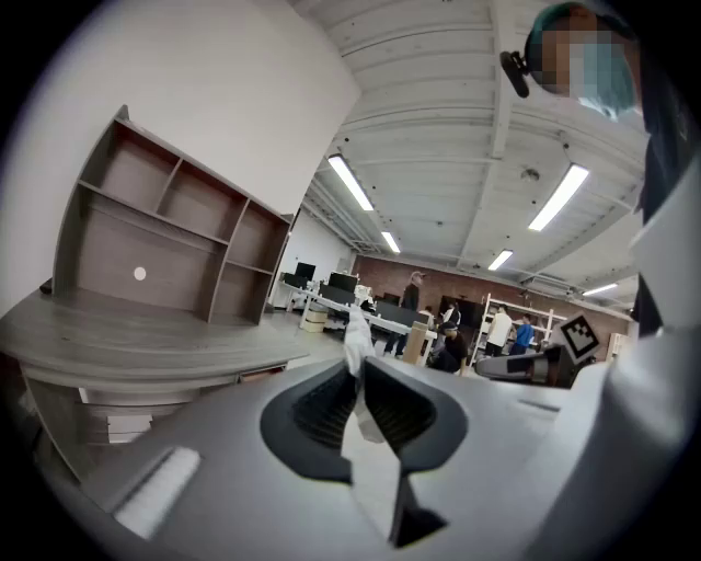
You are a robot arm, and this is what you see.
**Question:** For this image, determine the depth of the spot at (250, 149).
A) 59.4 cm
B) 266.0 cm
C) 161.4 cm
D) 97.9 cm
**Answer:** A

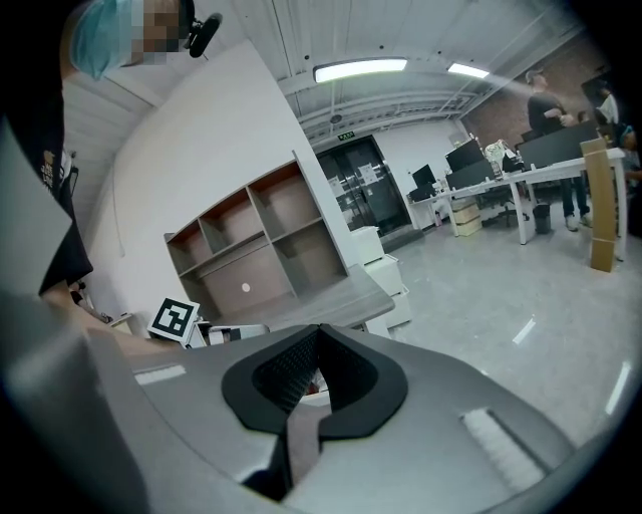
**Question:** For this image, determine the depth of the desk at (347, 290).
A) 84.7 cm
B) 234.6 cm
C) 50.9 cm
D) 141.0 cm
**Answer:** C

